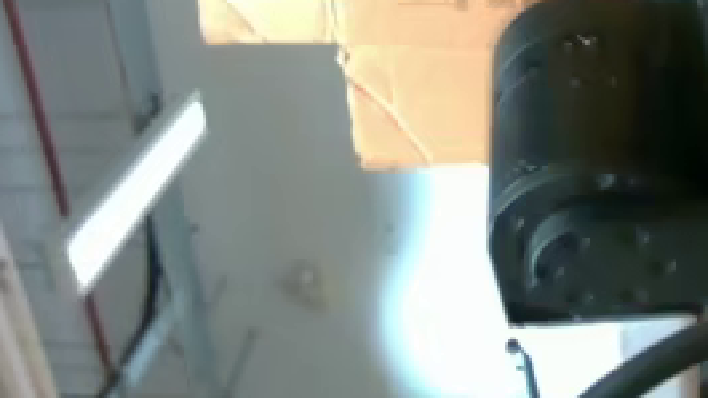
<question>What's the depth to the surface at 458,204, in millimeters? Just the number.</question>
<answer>4186</answer>
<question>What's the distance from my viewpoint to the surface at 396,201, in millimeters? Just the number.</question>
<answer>4261</answer>
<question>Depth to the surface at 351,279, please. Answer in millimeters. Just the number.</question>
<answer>4498</answer>
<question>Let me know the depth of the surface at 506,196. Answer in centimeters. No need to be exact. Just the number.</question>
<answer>21</answer>
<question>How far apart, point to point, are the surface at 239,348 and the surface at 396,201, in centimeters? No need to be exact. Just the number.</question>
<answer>126</answer>
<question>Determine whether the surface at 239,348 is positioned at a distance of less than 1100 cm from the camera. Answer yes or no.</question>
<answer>yes</answer>
